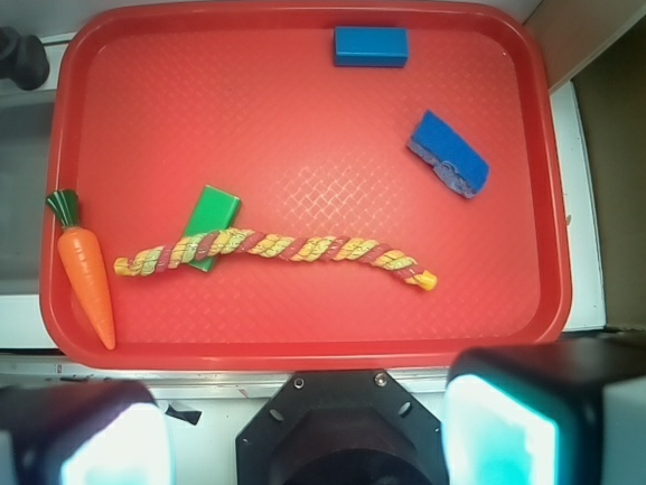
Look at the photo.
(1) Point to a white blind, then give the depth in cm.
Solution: white blind not found
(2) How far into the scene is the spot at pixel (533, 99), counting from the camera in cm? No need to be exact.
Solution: 31
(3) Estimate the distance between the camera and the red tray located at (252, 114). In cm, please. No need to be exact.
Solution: 30
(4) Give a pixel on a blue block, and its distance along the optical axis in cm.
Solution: (371, 46), 30 cm
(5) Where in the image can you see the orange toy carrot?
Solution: (86, 283)
